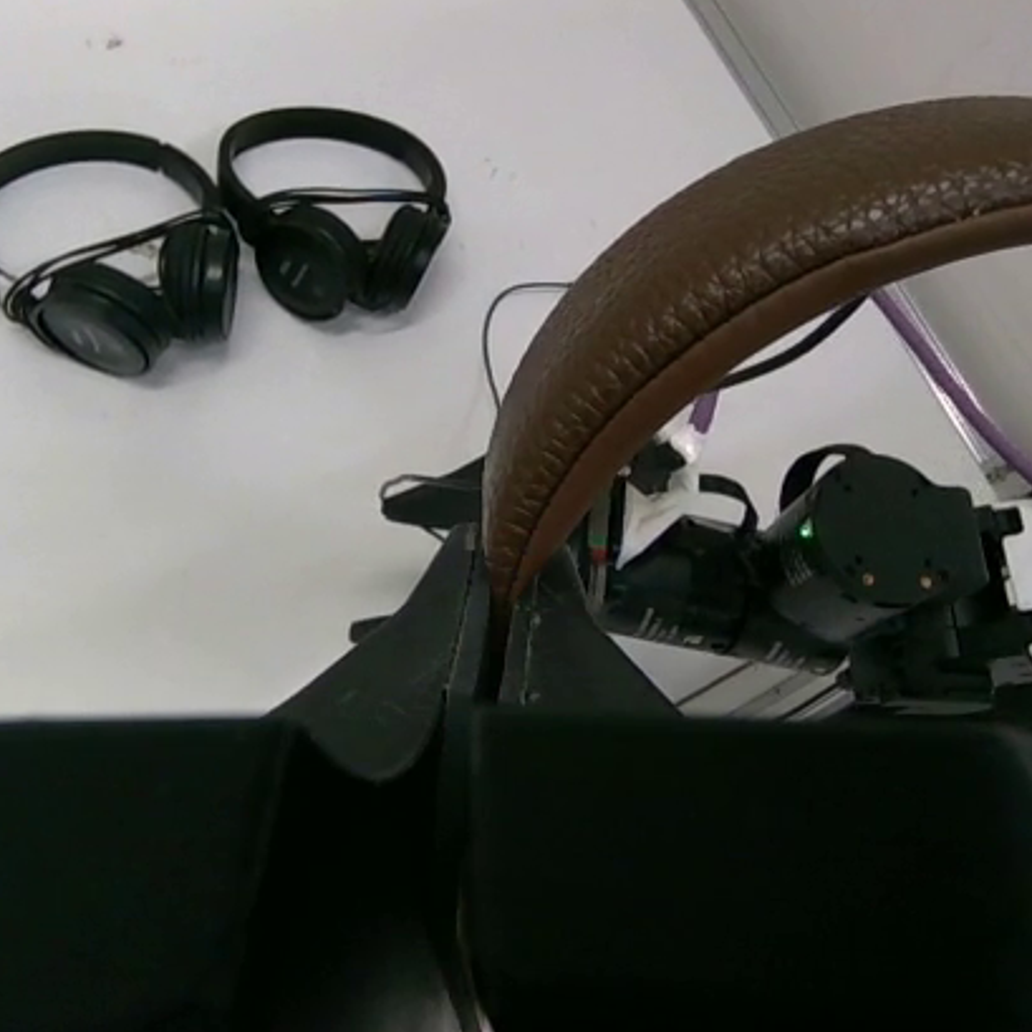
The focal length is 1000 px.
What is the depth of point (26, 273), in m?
0.52
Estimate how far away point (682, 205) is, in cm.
11.1
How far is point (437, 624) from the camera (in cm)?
10.4
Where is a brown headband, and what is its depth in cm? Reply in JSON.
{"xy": [859, 205], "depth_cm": 9.7}
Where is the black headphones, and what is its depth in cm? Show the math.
Location: (319, 268)
Edges: (237, 221), (445, 198)
Size in the image = sqrt((445 - 237)**2 + (221 - 198)**2) = 209 px
True size ~ 13.1 cm
Depth = focal length * true size / size in the image = 1000 * 13.1 / 209 = 62.7 cm
